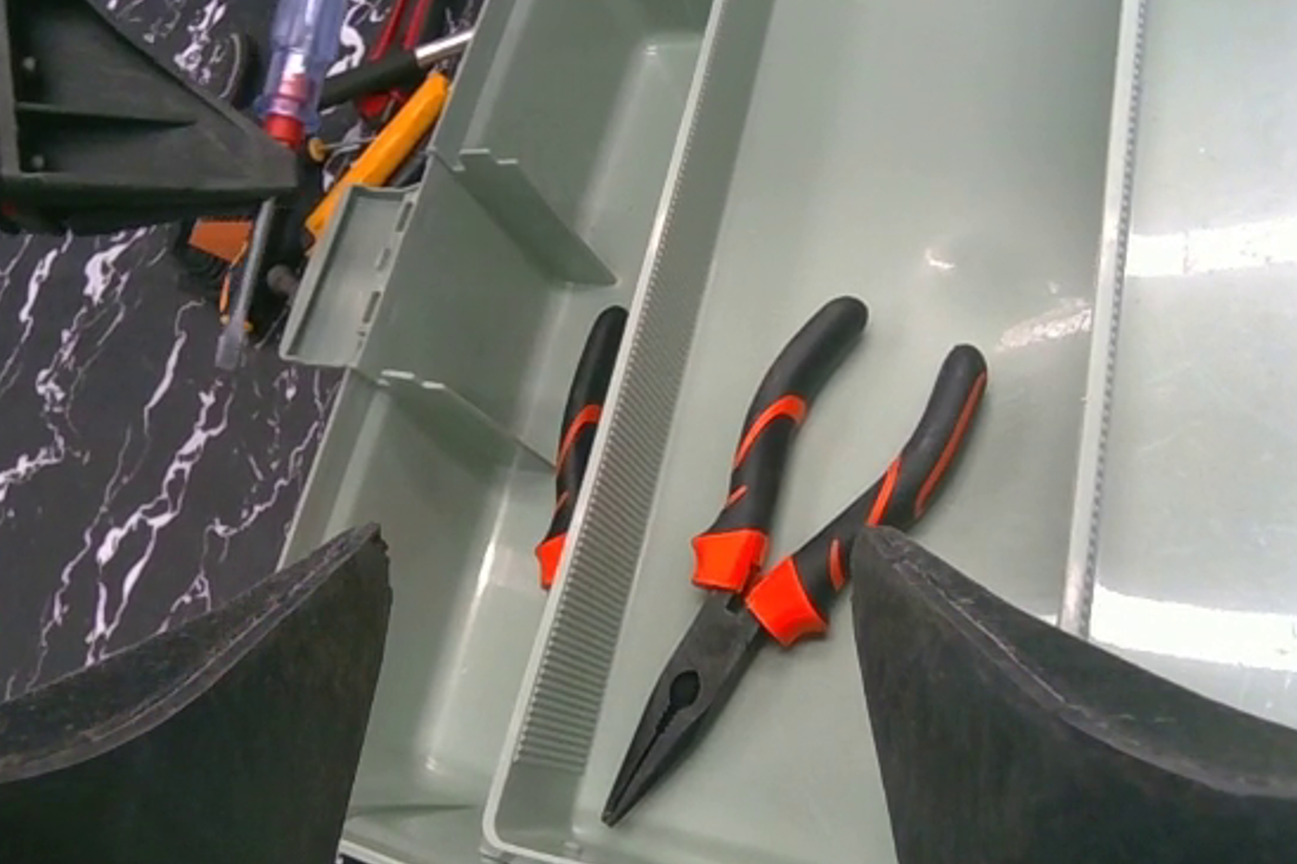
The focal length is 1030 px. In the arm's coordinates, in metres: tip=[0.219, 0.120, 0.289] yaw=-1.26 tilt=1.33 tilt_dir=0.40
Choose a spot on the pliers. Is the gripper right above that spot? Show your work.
Pliers: at (777, 607)
Going straight down, the gripper lands at: (806, 702)
Gap right in the image ≈ -0.003 m
Gap up in the image ≈ 0.022 m
Image right, in the arm's axes = (cos(yaw), sin(yaw)) = (cos(-1.26), sin(-1.26)) = (0.306, -0.952)
Image up, in the arm's axes = (-sin(yaw), cos(yaw)) = (0.952, 0.306)
Move = gap right × image right + gap up × image up = -0.003 × (0.306, -0.952) + 0.022 × (0.952, 0.306) = (0.020, 0.010) m
Target = tip + move = (0.219, 0.120) + (0.020, 0.010) = (0.239, 0.130) m
Distance to move = √(0.020² + 0.010²) = 0.022 m
Lined up (within 0.02 m)? 0.022 ≥ 0.02, so no
